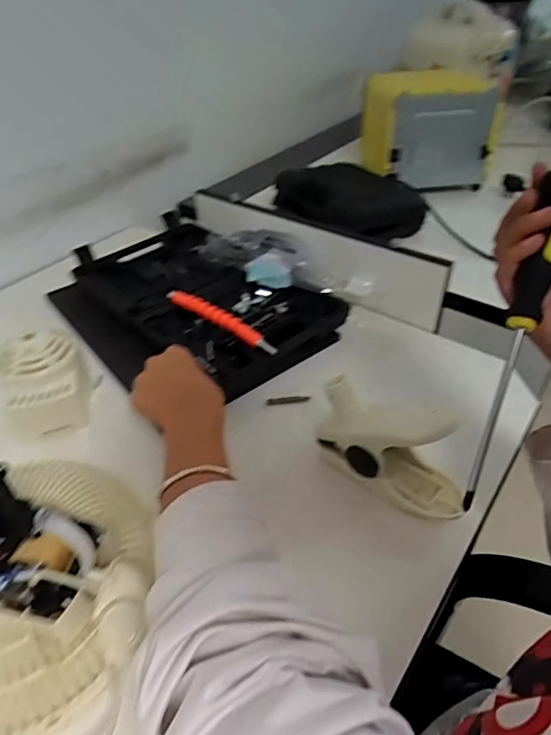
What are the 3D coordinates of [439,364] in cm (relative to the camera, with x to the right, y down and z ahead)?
(19.5, -0.3, 59.8)

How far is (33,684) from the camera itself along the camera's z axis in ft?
1.028

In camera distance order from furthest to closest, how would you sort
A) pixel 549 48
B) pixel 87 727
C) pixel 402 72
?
1. pixel 549 48
2. pixel 402 72
3. pixel 87 727

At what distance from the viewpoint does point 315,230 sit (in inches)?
25.74

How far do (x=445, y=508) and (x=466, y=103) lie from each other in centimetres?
71.6

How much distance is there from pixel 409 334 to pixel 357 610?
1.138 feet

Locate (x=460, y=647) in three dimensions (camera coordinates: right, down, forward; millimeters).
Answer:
(228, 344, 619)

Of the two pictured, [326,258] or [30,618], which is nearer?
[30,618]

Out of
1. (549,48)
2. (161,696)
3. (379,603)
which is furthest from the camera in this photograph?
(549,48)

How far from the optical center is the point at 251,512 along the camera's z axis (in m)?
0.281

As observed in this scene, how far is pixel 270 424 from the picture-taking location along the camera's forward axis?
524 mm

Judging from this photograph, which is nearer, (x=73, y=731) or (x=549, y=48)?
(x=73, y=731)

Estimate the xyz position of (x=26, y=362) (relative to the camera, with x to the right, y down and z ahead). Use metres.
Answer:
(-0.245, -0.005, 0.494)

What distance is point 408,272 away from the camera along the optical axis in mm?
603

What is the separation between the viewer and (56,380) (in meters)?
0.499

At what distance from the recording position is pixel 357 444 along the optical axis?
0.432m

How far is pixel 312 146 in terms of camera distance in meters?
1.091

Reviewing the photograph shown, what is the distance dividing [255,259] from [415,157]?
1.348 ft

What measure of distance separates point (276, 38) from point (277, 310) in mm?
465

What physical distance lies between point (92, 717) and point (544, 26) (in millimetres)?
1928

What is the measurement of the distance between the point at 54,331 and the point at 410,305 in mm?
413

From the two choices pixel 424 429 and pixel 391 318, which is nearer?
pixel 424 429

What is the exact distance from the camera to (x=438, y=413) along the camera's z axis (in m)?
0.402
